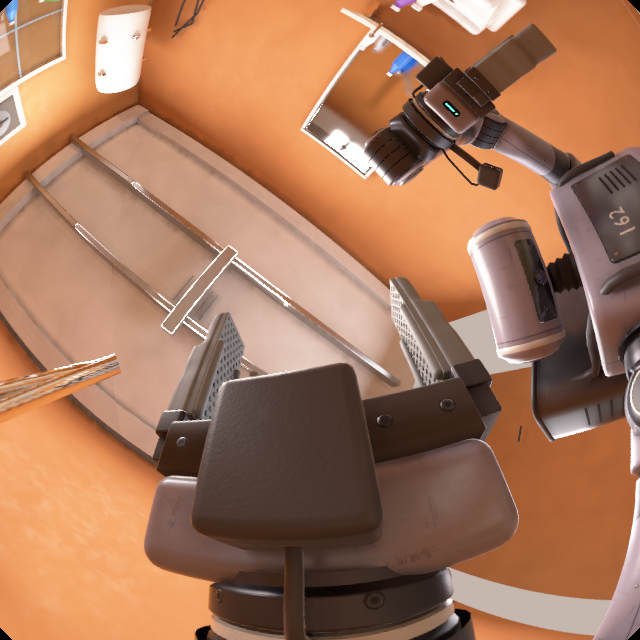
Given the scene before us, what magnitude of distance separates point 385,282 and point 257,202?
123.1 centimetres

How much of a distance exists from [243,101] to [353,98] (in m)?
0.787

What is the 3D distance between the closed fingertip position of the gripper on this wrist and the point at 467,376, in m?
0.098

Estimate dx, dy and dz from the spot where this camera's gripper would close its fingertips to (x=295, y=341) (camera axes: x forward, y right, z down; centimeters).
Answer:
(156.8, -15.4, 14.3)

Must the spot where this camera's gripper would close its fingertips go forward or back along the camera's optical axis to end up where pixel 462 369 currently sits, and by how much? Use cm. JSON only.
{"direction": "back", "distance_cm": 7.6}

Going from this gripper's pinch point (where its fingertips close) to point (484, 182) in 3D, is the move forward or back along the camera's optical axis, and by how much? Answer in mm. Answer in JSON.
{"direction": "forward", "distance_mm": 62}

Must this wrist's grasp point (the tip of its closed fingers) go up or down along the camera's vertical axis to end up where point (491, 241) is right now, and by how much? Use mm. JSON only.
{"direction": "up", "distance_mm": 122}

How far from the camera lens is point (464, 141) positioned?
0.321m

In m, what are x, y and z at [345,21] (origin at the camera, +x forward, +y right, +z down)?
(0.722, 0.127, -1.486)

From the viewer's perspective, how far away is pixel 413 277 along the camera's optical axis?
202.1 centimetres

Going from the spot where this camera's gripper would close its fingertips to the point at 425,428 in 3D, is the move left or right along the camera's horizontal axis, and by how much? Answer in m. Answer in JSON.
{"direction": "right", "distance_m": 0.031}

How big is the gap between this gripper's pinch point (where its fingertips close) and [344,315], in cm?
182.1

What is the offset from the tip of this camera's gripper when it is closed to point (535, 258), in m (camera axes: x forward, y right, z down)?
(0.159, 0.343, -0.093)

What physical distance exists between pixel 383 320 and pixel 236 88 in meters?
2.085

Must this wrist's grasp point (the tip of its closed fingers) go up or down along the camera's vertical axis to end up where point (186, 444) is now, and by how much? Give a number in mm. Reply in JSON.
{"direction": "down", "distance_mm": 41}

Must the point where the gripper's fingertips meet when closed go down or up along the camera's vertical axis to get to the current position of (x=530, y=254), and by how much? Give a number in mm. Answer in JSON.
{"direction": "up", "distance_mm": 99}

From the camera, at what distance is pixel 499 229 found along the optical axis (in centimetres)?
34.2

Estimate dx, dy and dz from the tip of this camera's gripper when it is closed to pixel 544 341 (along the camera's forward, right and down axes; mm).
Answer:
(140, 337, 35)

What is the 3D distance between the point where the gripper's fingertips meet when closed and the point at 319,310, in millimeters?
1720

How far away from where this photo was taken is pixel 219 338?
133 mm
